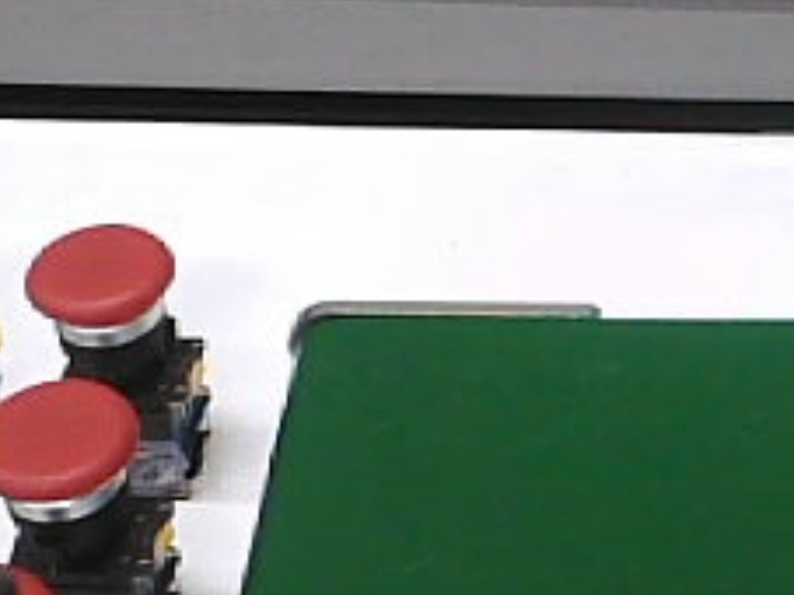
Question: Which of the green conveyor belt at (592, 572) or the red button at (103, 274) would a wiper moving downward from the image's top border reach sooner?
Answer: the red button

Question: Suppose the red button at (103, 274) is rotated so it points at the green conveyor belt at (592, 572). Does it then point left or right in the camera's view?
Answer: right

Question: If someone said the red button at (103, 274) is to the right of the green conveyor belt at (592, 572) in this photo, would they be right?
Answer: no

